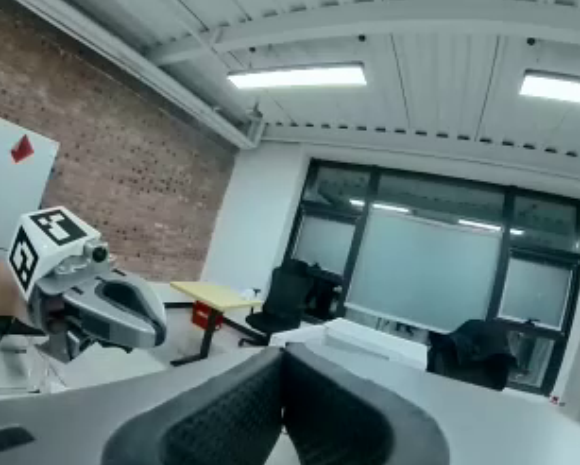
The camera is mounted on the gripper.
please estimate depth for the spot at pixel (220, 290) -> 270.7 cm
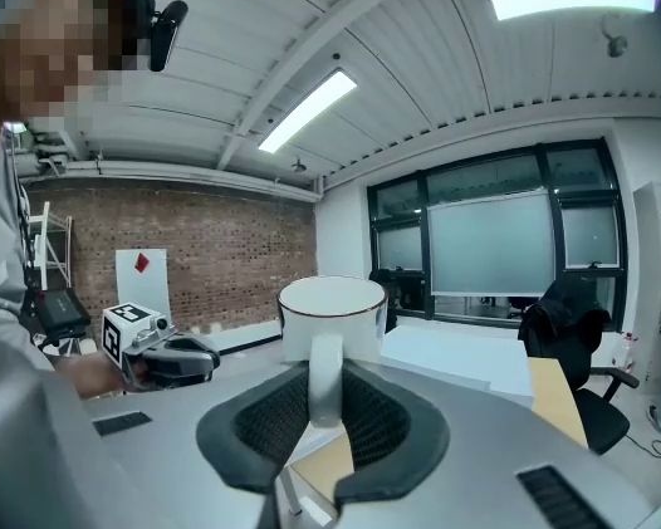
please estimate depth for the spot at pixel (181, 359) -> 17.9 cm
